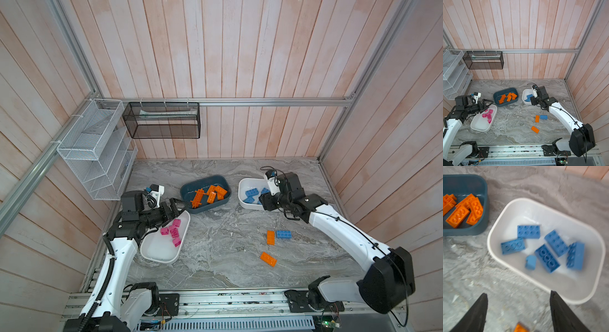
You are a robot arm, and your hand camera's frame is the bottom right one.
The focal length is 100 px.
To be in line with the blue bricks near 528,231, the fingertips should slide 3.5 cm right.
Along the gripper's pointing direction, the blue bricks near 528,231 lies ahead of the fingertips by 19.4 cm.
